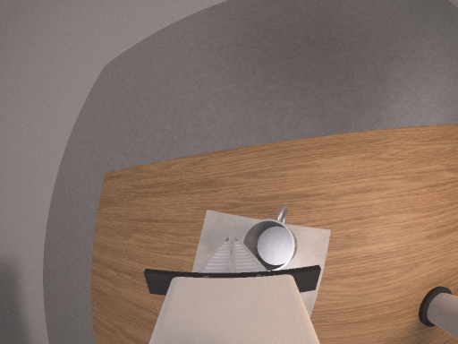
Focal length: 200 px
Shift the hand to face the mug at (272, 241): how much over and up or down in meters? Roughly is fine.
right by 0.09 m / down by 0.12 m
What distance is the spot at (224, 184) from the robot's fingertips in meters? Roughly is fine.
0.30 m
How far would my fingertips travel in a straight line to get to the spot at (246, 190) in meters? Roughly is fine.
0.27 m
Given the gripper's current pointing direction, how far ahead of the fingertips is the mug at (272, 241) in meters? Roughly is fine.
0.18 m
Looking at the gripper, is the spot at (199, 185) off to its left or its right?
left
